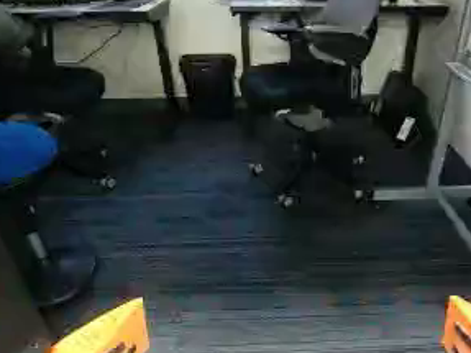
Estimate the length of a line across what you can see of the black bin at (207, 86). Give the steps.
Physical size ≈ 40.8 cm
Edge pixels: (207, 55), (207, 117)
Size in pixels = 117 − 55 = 62 px
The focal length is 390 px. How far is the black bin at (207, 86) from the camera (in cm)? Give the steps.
Distance from the camera = focal length × physical size / size in pixels = 390 × 40.8 / 62 = 256.6 cm
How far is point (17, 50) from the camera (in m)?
1.772
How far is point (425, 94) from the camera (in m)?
2.595
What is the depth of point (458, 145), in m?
2.162
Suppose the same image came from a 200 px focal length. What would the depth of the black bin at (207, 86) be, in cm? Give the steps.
Distance from the camera = focal length × physical size / size in pixels = 200 × 40.8 / 62 = 131.6 cm
